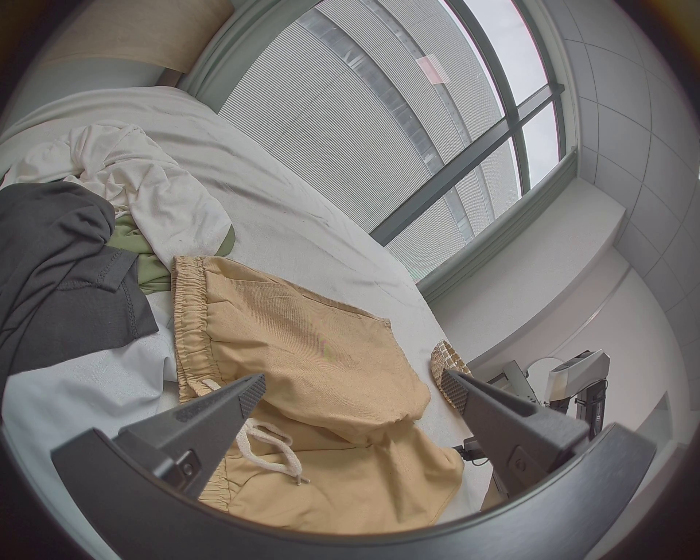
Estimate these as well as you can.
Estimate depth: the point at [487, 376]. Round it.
~187 cm
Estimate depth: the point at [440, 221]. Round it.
~144 cm
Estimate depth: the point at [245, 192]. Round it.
~38 cm
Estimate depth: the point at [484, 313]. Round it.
~166 cm
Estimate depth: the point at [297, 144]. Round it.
~90 cm
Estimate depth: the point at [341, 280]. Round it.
~47 cm
